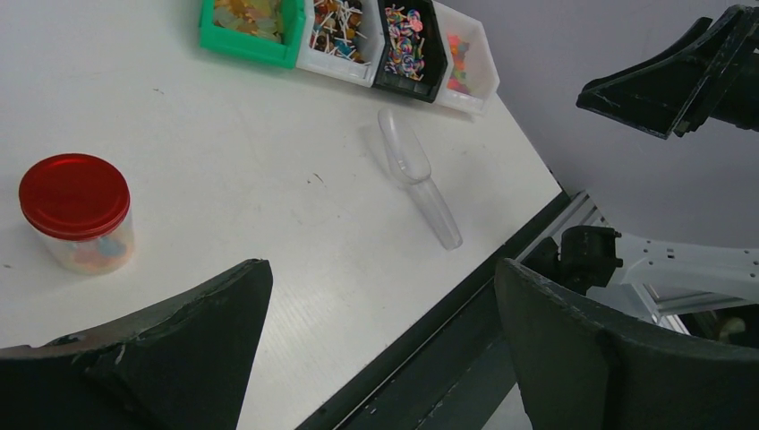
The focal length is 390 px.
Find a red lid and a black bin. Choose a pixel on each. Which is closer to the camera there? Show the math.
Red lid: pixel (72, 188), depth ≈ 27.3 cm
Black bin: pixel (420, 90), depth ≈ 63.8 cm
Compare the depths: 27.3 < 63.8
Answer: red lid
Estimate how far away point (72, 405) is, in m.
0.056
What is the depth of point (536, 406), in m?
0.107
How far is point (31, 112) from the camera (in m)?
0.385
